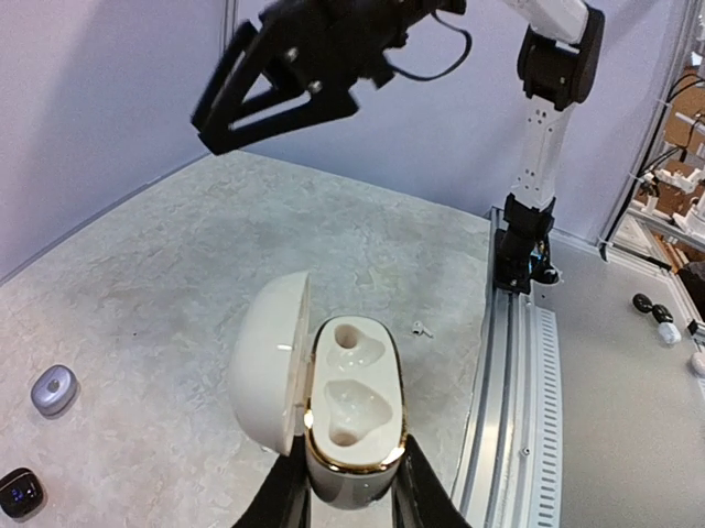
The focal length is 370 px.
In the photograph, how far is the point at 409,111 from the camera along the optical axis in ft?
2.605

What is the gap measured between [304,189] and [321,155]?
7.37 inches

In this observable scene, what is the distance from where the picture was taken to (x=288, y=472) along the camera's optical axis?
0.240ft

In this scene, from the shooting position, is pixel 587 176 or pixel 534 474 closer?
pixel 534 474

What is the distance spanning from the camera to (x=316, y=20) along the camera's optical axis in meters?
0.148

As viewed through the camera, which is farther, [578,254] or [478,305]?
[578,254]

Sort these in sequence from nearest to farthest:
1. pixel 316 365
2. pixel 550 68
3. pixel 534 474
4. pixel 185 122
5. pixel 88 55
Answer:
pixel 316 365 → pixel 534 474 → pixel 550 68 → pixel 88 55 → pixel 185 122

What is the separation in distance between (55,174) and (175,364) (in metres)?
0.437

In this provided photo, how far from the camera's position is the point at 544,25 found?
0.315 m

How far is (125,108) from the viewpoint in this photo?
0.621m

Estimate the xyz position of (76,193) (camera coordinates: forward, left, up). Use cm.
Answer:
(57.5, 51.7, 12.6)

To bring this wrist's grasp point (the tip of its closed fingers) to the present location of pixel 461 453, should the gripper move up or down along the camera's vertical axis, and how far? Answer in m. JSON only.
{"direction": "down", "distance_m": 0.157}

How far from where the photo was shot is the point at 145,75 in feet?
2.092

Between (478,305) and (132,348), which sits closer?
(132,348)

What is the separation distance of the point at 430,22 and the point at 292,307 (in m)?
0.788

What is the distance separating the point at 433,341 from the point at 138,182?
68.9cm

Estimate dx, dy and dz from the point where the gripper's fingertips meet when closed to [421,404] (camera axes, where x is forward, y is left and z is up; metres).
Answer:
(0.312, -0.082, -0.114)

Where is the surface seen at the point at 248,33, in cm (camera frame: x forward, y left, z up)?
(19.8, 6.3, 14.0)

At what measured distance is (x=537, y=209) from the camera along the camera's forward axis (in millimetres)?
544

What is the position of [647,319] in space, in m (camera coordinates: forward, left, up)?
(0.578, -0.592, -0.120)

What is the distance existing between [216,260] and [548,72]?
1.780ft

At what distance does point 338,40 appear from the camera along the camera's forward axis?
159 millimetres

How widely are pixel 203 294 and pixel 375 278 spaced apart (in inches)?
10.14

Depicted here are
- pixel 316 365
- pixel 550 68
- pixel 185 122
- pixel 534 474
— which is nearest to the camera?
pixel 316 365

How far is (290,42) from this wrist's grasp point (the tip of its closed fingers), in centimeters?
16.7

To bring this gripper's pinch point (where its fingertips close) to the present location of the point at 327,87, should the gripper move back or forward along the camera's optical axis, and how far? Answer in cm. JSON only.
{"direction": "forward", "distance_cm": 8.0}

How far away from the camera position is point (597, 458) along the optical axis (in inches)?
13.67
